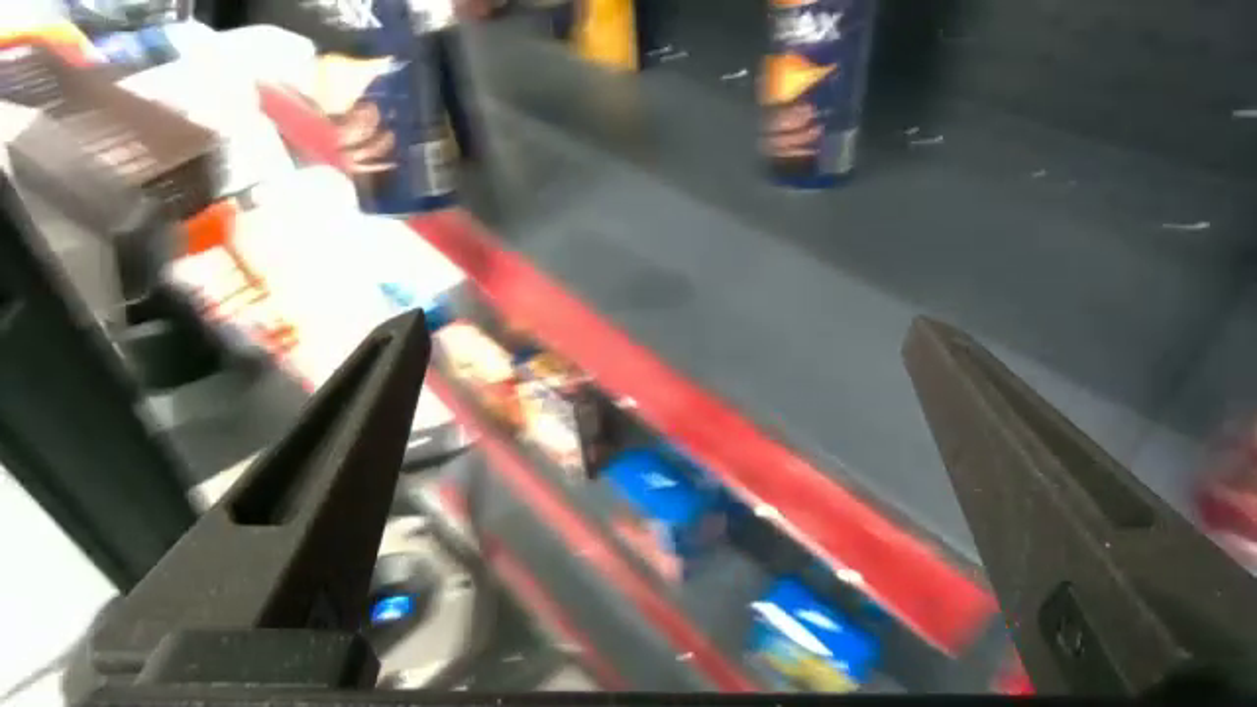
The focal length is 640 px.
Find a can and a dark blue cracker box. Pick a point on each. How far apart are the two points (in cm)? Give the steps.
Can: at (389, 126), depth ~ 39.2 cm
Dark blue cracker box: at (810, 649), depth ~ 59.9 cm
Gap across the image ~ 52.4 cm
Depth gap = 59.9 - 39.2 = 20.7 cm
Distance = sqrt(gap across the image**2 + depth gap**2) = sqrt(52.4**2 + 20.7**2) = 56.3 cm
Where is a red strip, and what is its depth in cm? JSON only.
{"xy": [935, 599], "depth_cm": 30.6}
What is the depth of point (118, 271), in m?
0.47
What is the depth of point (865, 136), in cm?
49.3
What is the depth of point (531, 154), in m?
0.55
